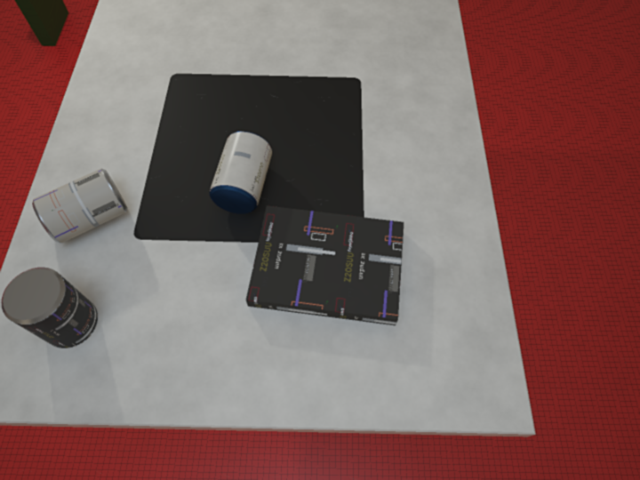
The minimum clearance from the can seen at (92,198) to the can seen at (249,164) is 12.6cm.
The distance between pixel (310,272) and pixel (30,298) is 35.0cm.
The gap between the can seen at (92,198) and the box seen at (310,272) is 20.8cm.
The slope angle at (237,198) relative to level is 90 degrees.
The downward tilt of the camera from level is 62 degrees.
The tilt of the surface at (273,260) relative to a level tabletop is 0 degrees.
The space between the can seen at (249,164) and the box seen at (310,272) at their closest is 1.3cm.
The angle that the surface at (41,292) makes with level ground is 0 degrees.
